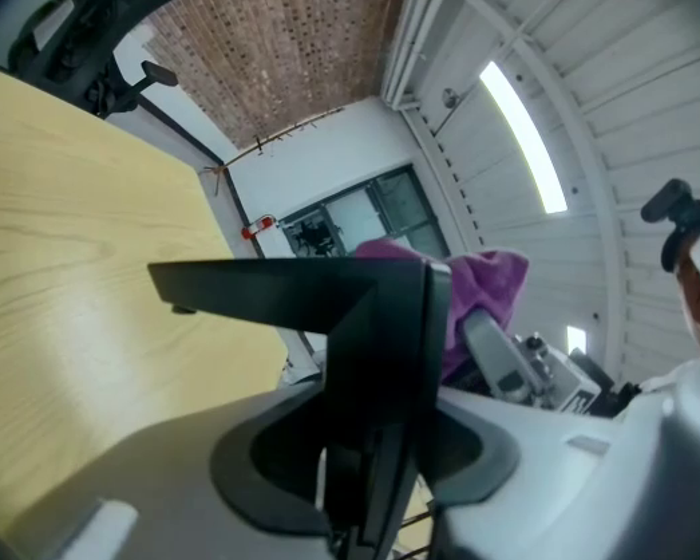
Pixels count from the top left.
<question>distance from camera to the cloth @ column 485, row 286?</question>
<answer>12.3 cm.</answer>
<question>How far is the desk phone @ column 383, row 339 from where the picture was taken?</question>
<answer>7.7 cm.</answer>
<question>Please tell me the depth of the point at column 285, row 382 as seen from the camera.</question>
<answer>164.2 cm.</answer>
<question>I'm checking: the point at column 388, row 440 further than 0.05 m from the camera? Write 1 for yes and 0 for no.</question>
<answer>1</answer>
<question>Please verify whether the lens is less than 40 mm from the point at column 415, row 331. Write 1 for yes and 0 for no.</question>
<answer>0</answer>
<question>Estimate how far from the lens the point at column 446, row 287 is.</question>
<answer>7.7 cm.</answer>
